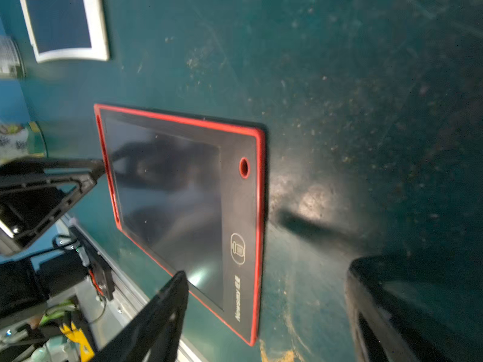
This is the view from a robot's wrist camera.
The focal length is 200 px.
How much left-right adjustment before the fingers are lined up with the tablet at (184, 166) (mm)? left 59
Please estimate how far the tablet at (184, 166) lies ahead of the gripper tips along its pointing axis. Measure in mm. Just the number. 74
Wrist camera view: which way, up or down, to aim the gripper at the tablet at (184, 166)? up
